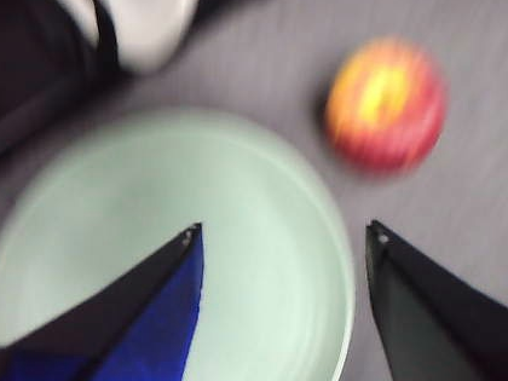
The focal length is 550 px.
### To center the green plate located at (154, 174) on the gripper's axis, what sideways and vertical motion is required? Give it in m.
0.083 m to the left / 0.075 m down.

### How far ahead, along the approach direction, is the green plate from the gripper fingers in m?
0.198 m.

